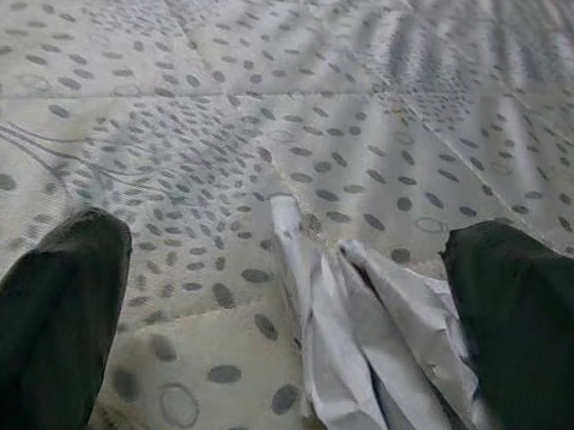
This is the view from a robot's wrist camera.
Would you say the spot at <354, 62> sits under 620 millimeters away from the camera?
Yes
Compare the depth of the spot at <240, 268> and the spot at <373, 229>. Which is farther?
The spot at <373, 229>
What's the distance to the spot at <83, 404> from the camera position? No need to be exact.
76 millimeters
